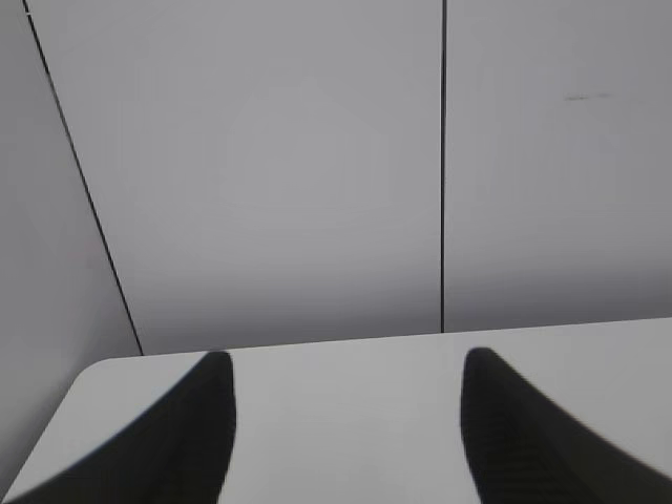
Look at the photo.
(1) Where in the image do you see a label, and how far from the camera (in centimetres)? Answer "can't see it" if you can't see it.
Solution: can't see it
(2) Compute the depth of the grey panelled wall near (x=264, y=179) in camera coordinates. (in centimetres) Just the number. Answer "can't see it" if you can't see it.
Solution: 58.0
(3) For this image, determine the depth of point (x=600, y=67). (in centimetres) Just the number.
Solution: 51.1
